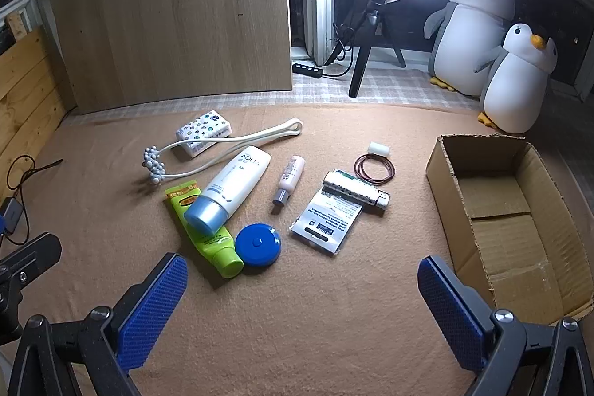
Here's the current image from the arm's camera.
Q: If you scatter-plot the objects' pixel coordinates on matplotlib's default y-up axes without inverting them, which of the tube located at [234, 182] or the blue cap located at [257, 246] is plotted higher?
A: The blue cap
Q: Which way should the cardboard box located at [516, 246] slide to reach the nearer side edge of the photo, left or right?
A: Right
